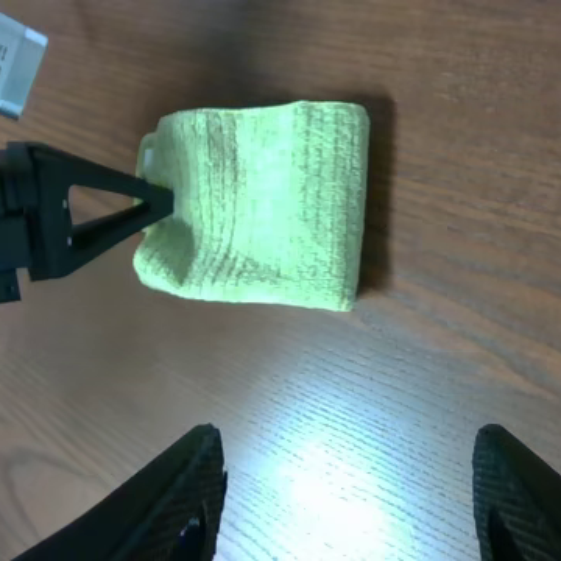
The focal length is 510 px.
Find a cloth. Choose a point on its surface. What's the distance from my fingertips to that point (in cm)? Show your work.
Where the fingertips would meet: pixel (341, 463), depth ≈ 9.5 cm
Cloth: pixel (262, 169), depth ≈ 28.9 cm
Forward = object depth - fingertip depth = 28.9 - 9.5 = 19.4 cm
Right of the fingertips ≈ -4.5 cm
Down from the fingertips ≈ -9.7 cm
Straight-line distance = √(forward² + right² + down²) = √(19.4² + (-4.5)² + (-9.7)²) = 22.2 cm
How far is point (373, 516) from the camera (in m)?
0.286
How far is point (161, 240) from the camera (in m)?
0.317
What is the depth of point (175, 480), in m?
0.075
